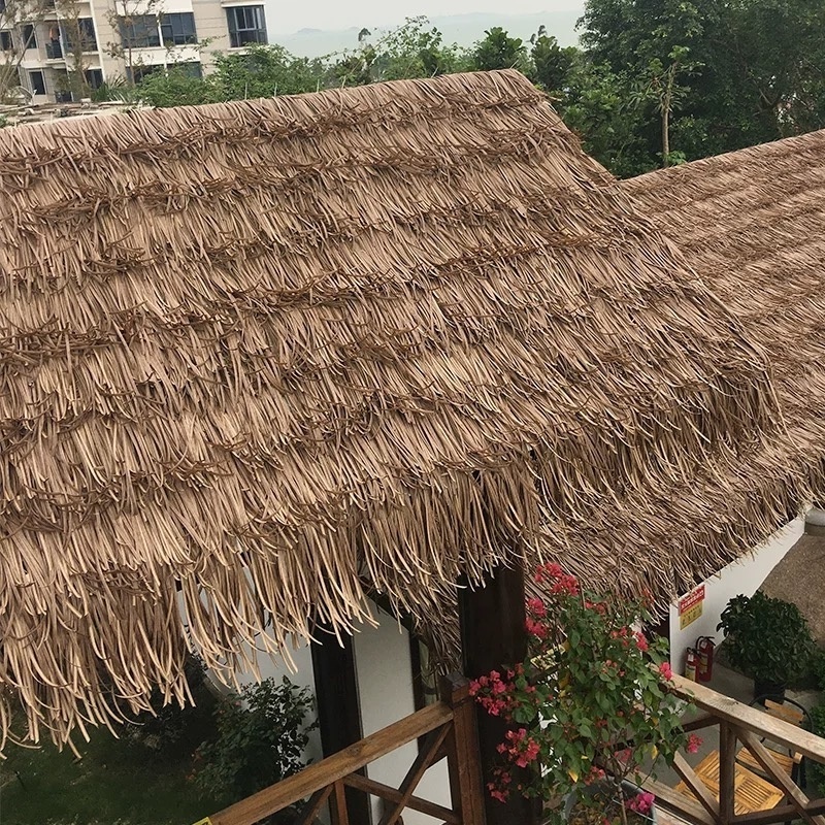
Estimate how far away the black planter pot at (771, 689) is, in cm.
639.1
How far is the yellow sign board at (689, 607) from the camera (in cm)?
656.2
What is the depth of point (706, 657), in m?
6.629
